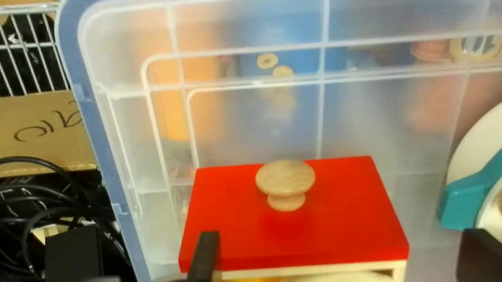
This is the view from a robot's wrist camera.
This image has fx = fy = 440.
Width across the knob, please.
30 mm
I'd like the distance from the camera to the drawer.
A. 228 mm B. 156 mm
A.
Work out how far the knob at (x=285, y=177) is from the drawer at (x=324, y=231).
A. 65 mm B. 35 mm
B.
